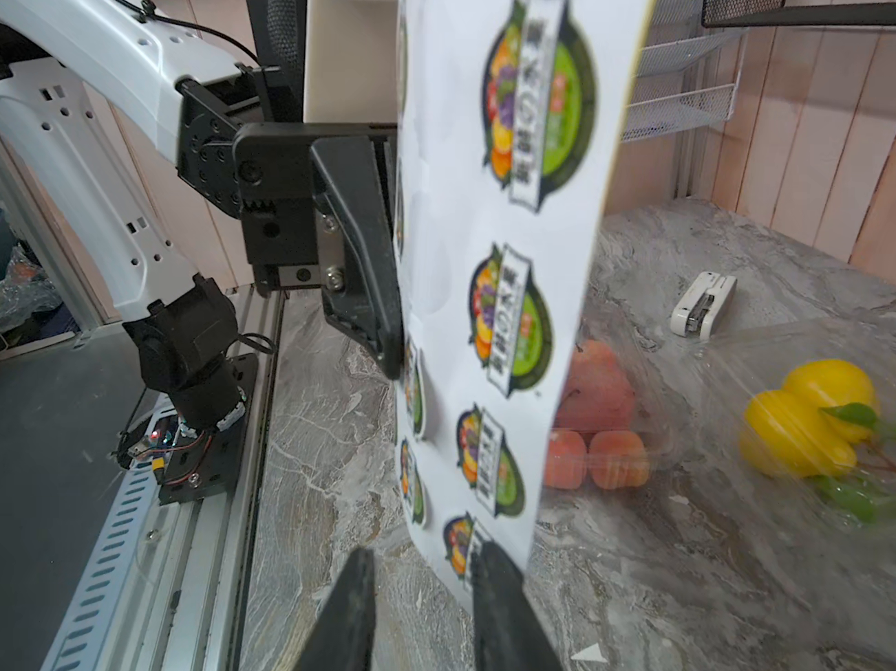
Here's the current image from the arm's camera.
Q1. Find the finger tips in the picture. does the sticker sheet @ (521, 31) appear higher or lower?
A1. Higher.

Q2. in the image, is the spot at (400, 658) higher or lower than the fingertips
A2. Lower.

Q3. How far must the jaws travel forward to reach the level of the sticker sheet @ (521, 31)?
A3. 11 millimetres.

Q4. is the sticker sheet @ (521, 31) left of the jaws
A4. No.

